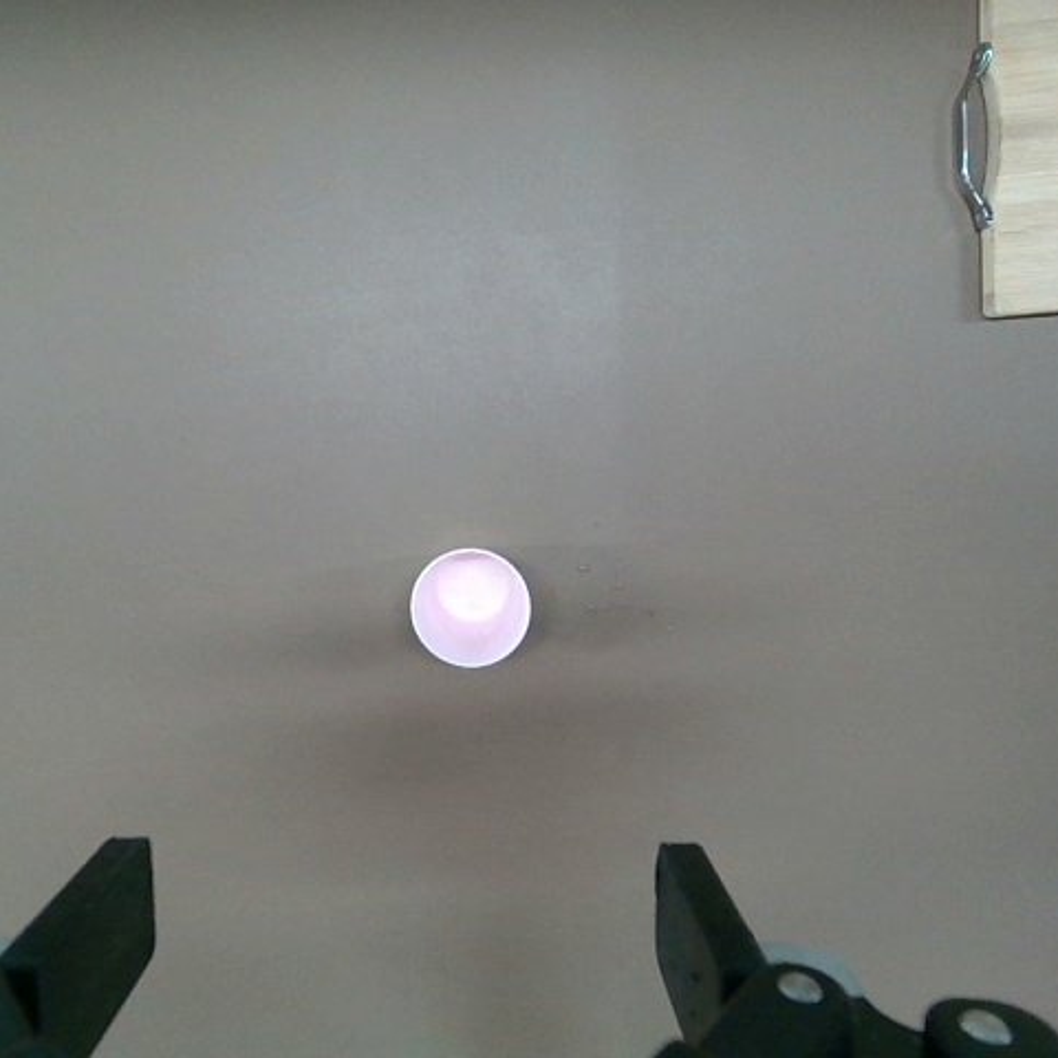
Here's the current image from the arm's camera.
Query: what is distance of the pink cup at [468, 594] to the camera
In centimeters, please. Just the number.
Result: 59.7
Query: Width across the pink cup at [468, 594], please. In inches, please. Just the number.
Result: 3.2
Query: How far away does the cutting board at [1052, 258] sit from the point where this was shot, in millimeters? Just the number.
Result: 572
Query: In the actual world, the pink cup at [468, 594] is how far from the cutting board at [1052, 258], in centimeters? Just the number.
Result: 45.6
